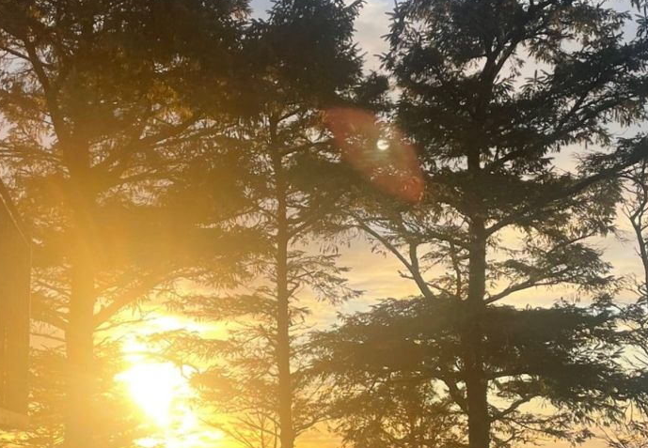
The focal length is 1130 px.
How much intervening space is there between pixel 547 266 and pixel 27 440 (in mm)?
9739

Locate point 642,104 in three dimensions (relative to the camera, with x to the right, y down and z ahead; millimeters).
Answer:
(5054, -1888, 18361)

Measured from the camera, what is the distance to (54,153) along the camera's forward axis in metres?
16.3

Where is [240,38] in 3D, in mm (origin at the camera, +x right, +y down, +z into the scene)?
(-1154, -2554, 15641)

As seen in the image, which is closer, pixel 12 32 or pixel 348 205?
pixel 12 32

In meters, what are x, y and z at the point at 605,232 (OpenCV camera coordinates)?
(4.93, 0.16, 20.17)

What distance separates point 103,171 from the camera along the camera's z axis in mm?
16071

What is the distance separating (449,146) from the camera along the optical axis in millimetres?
18447

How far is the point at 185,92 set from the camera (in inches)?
600

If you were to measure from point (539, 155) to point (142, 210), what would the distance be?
21.3ft

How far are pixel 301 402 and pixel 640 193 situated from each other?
6903 millimetres

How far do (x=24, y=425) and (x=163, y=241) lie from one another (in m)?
9.06

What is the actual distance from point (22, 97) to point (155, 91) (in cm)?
218

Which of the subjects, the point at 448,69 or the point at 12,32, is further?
the point at 448,69

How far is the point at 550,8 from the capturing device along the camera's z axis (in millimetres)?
18709

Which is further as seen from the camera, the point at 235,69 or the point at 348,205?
the point at 348,205

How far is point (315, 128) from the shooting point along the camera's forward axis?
716 inches

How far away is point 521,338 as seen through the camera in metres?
18.0

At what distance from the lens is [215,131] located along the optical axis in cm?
1624

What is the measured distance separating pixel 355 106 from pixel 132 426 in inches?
279

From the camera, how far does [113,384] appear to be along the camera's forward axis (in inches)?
797
